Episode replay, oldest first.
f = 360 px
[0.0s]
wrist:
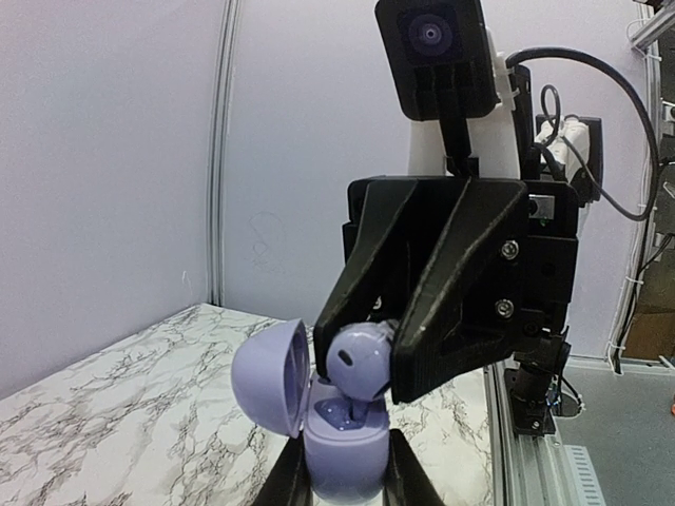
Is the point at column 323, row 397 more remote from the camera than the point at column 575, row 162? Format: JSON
{"estimate": false}
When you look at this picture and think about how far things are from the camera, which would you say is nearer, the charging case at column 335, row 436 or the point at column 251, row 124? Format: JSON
{"estimate": "charging case at column 335, row 436"}
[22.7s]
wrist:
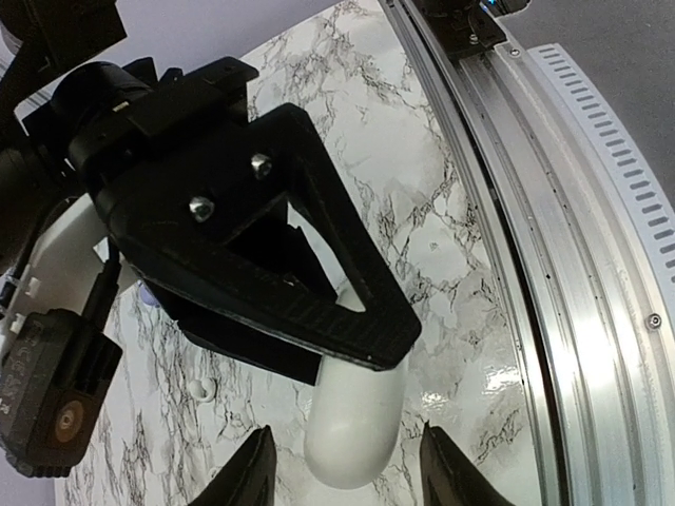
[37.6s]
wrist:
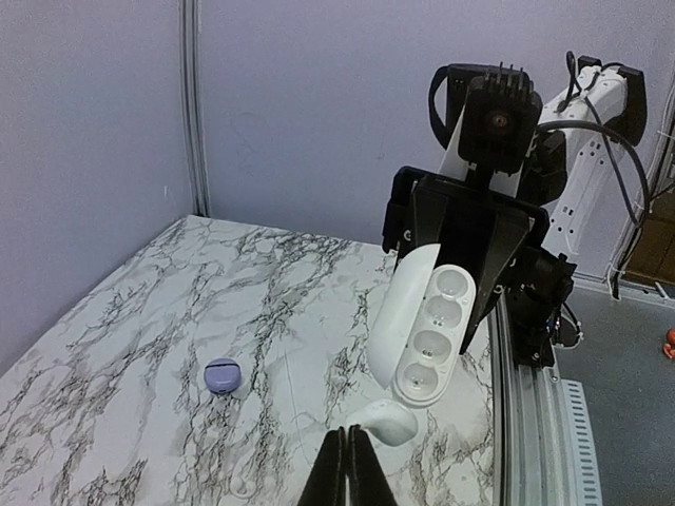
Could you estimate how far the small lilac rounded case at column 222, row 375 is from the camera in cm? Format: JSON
{"estimate_cm": 41.5}
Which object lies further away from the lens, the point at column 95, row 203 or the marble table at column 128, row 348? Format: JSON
{"estimate": "point at column 95, row 203"}
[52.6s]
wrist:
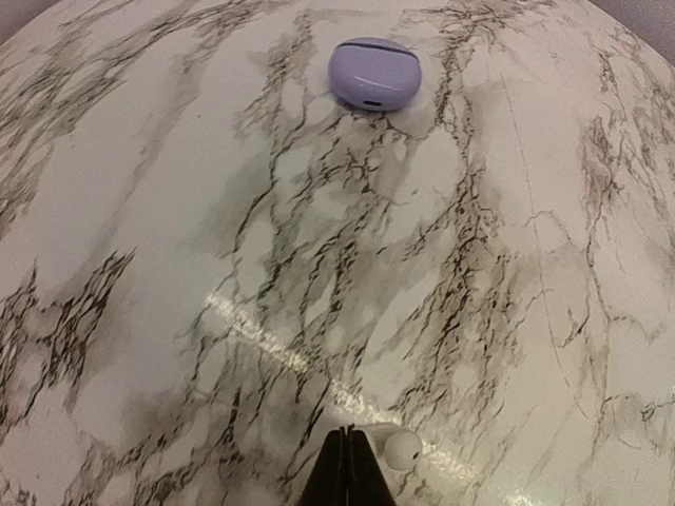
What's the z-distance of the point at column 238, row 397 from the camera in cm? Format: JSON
{"estimate_cm": 11.9}
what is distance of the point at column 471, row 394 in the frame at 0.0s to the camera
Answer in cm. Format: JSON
{"estimate_cm": 54.3}
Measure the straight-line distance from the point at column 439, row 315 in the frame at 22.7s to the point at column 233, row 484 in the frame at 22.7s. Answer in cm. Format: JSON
{"estimate_cm": 19.4}
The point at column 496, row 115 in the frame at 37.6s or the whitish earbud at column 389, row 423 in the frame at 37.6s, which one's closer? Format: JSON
{"estimate": "whitish earbud at column 389, row 423 in the frame at 37.6s"}
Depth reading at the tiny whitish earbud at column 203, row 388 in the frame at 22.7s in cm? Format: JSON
{"estimate_cm": 30.1}
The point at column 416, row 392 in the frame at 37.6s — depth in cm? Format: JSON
{"estimate_cm": 13.7}
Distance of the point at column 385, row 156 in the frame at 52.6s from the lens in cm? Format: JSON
{"estimate_cm": 16.3}
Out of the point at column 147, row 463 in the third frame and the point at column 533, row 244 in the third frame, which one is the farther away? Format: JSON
{"estimate": "point at column 147, row 463 in the third frame"}
